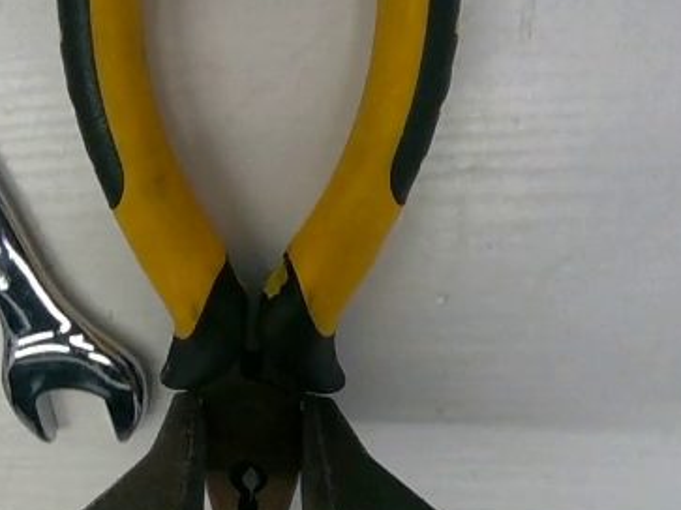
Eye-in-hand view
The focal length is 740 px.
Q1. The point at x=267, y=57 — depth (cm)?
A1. That's 12.0 cm.

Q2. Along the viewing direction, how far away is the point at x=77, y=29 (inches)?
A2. Its depth is about 4.0 in.

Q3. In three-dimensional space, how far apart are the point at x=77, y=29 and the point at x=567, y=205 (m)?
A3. My estimate is 0.086 m.

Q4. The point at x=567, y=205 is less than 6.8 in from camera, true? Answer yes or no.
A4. Yes.

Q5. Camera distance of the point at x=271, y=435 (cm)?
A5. Approximately 13.8 cm.

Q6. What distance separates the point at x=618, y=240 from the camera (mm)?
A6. It's 138 mm away.

